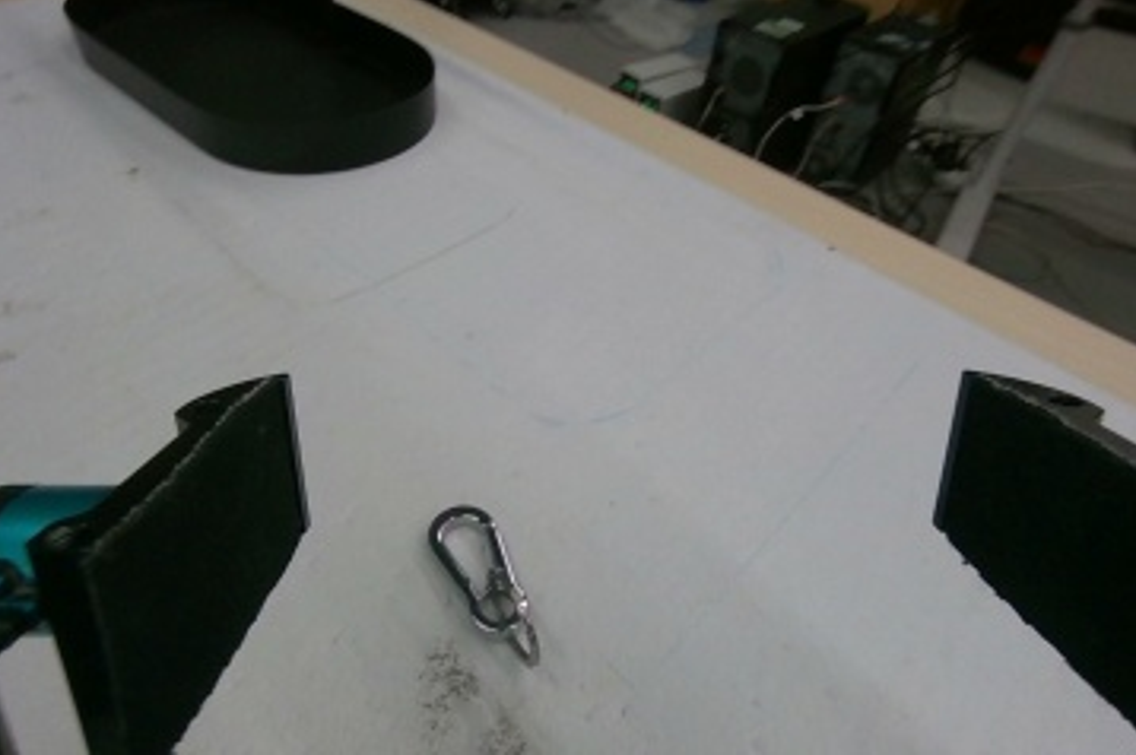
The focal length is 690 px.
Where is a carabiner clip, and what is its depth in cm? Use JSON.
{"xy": [487, 578], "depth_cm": 22.1}
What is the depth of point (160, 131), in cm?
40.6
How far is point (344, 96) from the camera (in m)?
0.45
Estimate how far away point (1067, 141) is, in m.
1.98
